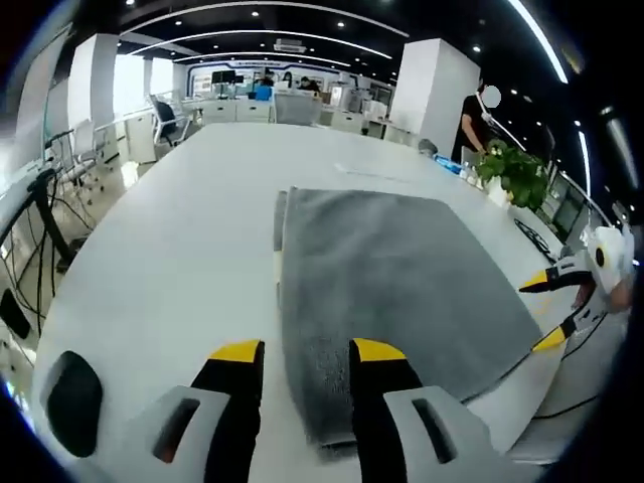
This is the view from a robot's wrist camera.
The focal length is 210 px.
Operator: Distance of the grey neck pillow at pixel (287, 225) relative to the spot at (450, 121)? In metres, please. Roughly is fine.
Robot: No grey neck pillow in this image
Operator: Which has the larger depth value, the spot at (284, 176) or the white table at pixel (170, 253)?
Robot: The spot at (284, 176)
